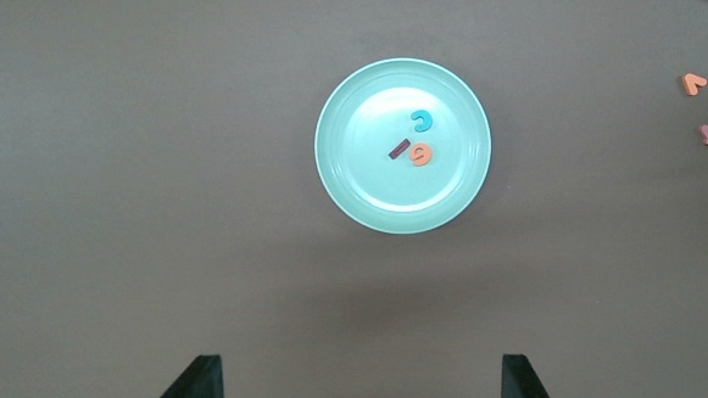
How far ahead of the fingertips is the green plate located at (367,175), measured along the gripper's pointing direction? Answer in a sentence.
Along the gripper's pointing direction, the green plate located at (367,175) lies ahead of the fingertips by 39.2 cm.

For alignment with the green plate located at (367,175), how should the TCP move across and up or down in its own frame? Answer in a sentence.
The alignment correction needed for the green plate located at (367,175) in gripper coordinates is 2.1 cm to the left and 4.1 cm up.

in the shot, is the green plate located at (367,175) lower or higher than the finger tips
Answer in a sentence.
The green plate located at (367,175) is higher in the shot.

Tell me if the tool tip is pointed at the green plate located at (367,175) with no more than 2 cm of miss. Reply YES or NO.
NO

